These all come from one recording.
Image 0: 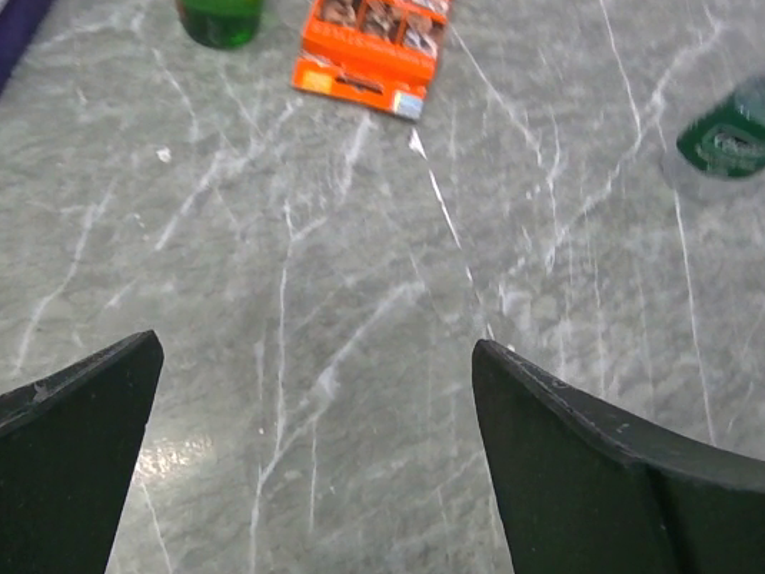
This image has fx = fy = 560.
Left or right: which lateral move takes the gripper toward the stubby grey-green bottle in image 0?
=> right
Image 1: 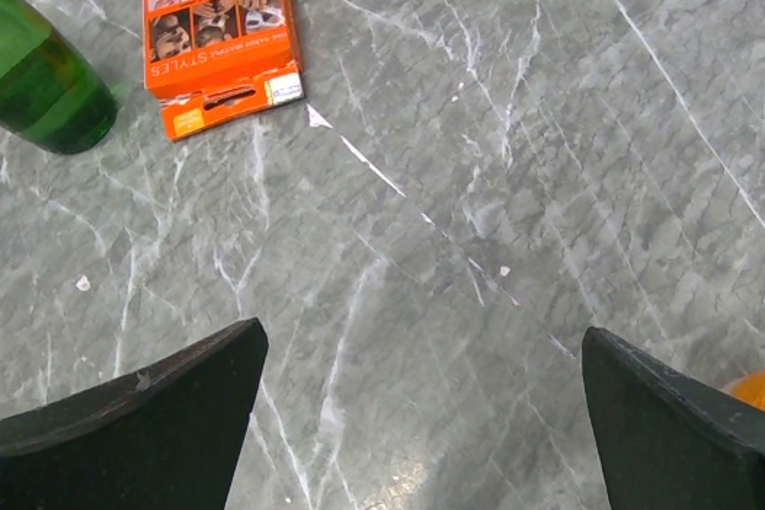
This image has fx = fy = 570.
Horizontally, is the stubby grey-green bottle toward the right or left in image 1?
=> left
